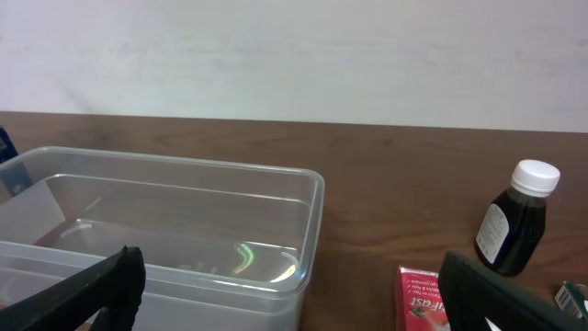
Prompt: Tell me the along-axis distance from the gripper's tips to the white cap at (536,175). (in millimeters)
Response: It's 148 millimeters.

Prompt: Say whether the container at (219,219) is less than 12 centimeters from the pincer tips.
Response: No.

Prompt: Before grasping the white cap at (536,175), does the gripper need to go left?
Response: No.

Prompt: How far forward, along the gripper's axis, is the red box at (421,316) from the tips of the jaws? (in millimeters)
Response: The red box at (421,316) is 83 millimeters ahead.

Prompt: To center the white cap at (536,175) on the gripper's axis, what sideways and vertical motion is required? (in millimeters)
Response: Shift 202 millimeters to the right and 38 millimeters down.

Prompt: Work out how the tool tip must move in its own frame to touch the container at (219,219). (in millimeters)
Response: The TCP reaches the container at (219,219) after a tool-frame translation of 80 millimeters to the left, 119 millimeters down and 200 millimeters forward.

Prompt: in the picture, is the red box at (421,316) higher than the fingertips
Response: No.

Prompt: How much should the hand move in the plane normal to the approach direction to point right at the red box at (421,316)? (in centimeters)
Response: The in-plane displacement from the gripper axis to the red box at (421,316) amounts to 9.7 centimeters to the right and 12.4 centimeters down.

